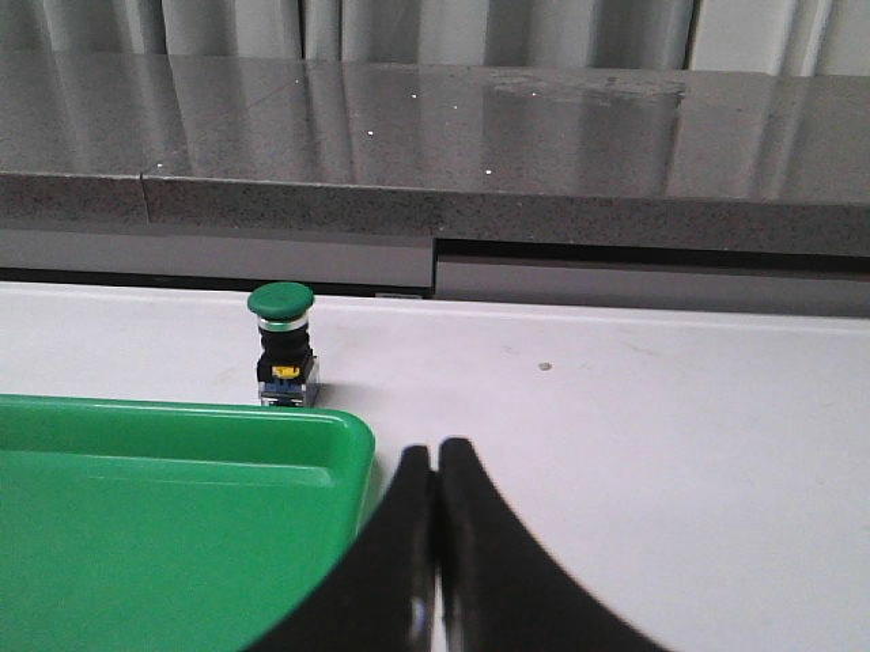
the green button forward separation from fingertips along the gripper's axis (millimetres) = 266
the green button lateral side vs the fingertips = left
